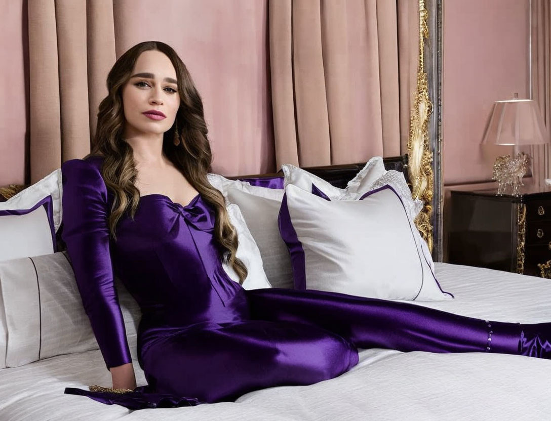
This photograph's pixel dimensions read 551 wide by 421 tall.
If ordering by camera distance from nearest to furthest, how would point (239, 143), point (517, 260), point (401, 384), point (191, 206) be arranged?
point (401, 384) → point (191, 206) → point (239, 143) → point (517, 260)

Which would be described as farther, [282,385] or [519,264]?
[519,264]

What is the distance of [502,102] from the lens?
12.1 ft

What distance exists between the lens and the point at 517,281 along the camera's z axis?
7.42 feet

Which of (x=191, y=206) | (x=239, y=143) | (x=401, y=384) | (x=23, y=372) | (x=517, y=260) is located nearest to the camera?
(x=401, y=384)

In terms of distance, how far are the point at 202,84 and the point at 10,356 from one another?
135cm

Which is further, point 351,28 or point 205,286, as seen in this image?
point 351,28

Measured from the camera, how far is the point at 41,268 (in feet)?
5.24

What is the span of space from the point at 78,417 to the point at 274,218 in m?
1.06

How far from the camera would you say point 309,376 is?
1.34m

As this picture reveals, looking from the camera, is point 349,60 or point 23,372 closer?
point 23,372

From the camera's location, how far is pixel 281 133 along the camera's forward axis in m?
2.68

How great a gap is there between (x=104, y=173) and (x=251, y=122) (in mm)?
1082

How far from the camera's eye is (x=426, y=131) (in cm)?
325

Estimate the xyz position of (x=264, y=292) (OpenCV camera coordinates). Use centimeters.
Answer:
(-3, 22, 168)

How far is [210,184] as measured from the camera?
199 centimetres

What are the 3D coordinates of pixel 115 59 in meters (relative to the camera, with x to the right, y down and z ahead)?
(-0.55, -0.51, 2.20)

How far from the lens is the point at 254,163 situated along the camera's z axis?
2688mm

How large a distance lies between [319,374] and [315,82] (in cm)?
167

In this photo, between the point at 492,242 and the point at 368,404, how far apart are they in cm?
252

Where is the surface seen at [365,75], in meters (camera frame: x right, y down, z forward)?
(0.42, -0.63, 3.02)

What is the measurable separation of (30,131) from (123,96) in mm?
394

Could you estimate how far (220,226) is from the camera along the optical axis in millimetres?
1799
